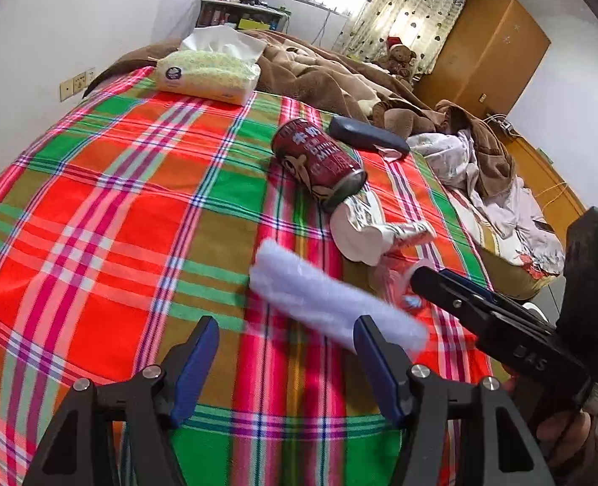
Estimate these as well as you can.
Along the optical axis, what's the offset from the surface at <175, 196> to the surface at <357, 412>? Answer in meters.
-0.048 m

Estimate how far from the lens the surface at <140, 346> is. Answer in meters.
0.107 m

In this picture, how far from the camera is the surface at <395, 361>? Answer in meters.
0.081 m

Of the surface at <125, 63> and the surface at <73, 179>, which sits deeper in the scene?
the surface at <125, 63>

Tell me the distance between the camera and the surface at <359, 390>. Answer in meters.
0.136 m

